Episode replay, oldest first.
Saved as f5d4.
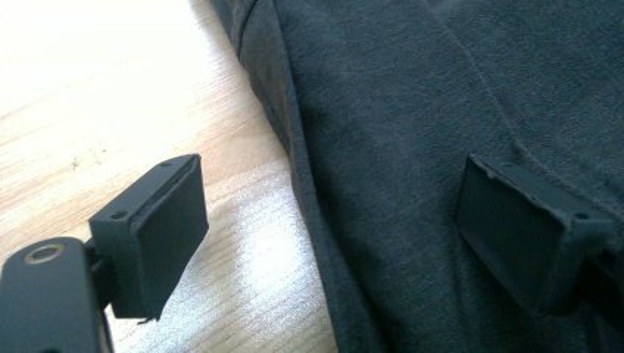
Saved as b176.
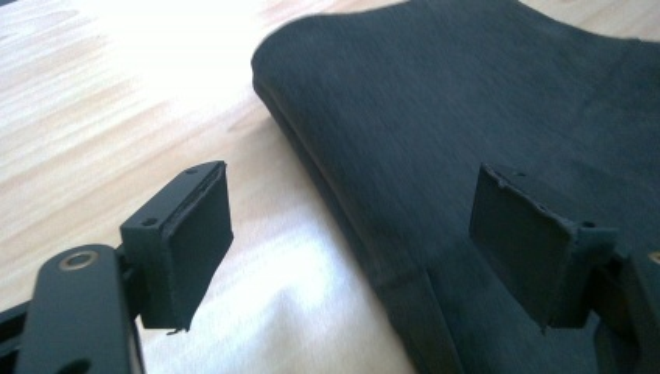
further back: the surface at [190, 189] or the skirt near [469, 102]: the skirt near [469, 102]
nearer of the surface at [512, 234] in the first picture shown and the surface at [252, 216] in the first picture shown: the surface at [512, 234] in the first picture shown
